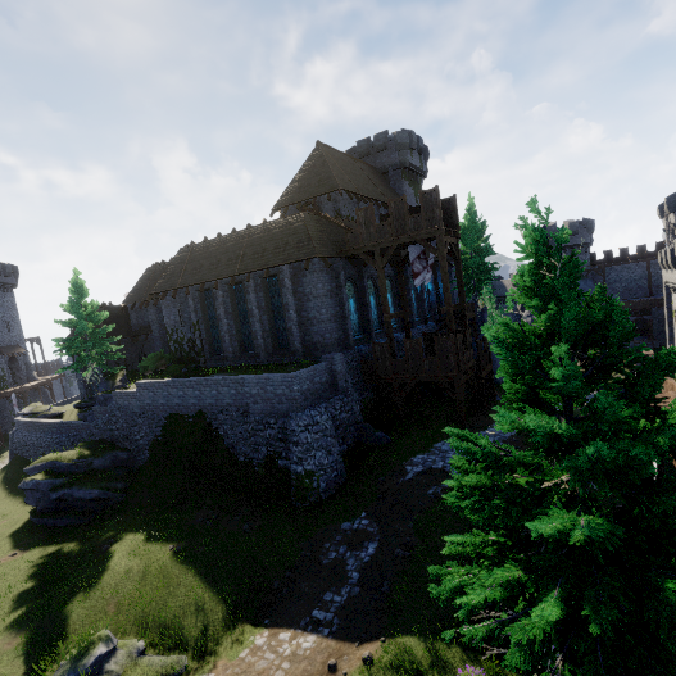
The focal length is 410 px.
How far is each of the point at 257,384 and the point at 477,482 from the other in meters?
16.5

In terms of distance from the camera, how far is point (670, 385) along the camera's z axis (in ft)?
32.7

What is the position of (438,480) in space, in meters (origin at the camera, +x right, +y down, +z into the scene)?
(4.41, 6.26, 17.76)

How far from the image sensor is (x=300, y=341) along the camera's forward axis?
83.0 feet

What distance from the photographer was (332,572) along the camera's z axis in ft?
49.8

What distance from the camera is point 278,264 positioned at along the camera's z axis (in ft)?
82.2

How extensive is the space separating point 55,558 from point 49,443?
610 inches

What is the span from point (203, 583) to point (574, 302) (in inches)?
679

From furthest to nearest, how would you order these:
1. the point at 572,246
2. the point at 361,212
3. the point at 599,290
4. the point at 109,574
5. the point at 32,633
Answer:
the point at 572,246 → the point at 361,212 → the point at 109,574 → the point at 32,633 → the point at 599,290

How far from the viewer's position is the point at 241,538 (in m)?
18.4

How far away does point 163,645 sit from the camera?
1454 cm

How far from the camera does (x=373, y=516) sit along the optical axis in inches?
669

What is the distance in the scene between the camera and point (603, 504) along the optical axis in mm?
17575

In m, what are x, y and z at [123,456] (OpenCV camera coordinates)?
(-14.42, 7.97, 28.17)

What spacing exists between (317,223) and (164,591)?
2097cm

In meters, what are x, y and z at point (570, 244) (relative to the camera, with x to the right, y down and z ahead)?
(32.28, -13.00, 55.99)

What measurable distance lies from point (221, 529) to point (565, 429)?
1810 cm

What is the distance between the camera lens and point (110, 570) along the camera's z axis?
18396mm

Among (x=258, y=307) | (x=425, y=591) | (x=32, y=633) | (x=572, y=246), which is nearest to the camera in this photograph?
(x=425, y=591)

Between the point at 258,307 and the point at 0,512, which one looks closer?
the point at 258,307

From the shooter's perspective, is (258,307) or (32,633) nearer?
(32,633)

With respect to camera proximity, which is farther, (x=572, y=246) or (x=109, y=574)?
(x=572, y=246)

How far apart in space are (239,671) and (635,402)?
13685 mm
